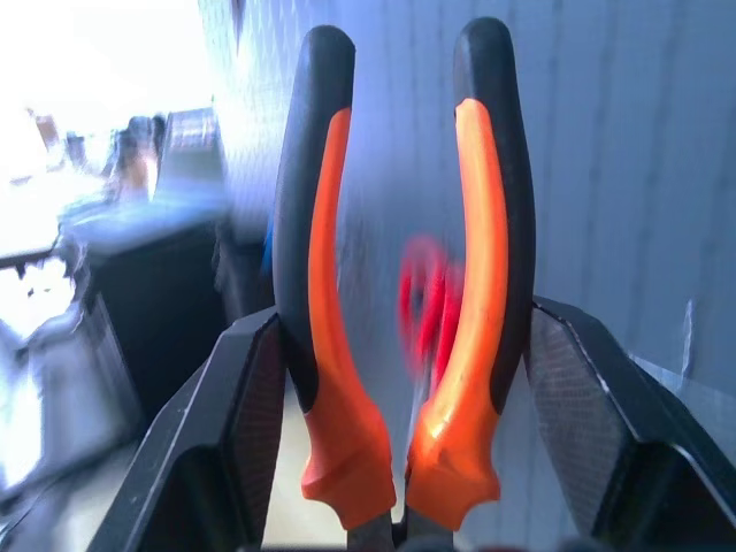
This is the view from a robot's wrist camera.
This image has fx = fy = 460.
* **point x=156, y=458 distance to camera (millimeters):** 61
* **point x=227, y=140 distance to camera (millimeters):** 595
* **point x=326, y=137 distance to camera (millimeters):** 91
* **point x=562, y=160 distance to camera (millimeters):** 218
* **point x=308, y=342 distance to camera (millimeters):** 84
* **point x=618, y=93 distance to camera (millimeters):** 191
* **camera depth of point x=683, y=326 (millimeters):** 196
